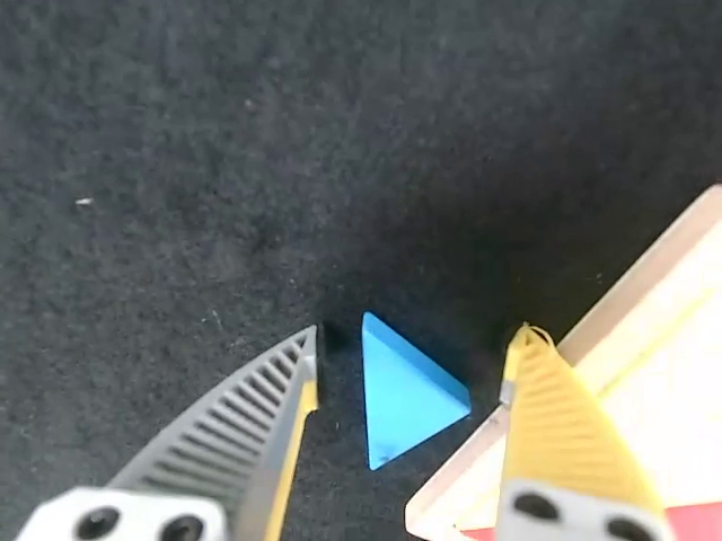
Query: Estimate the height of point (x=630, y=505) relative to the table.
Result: 4.2cm
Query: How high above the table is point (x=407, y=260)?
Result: 0.0cm
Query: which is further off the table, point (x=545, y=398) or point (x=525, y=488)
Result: point (x=525, y=488)
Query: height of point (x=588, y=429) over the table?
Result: 2.5cm
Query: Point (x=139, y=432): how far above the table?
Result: 0.0cm
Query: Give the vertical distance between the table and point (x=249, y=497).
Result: 4.3cm
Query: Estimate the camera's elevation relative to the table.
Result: 8.7cm
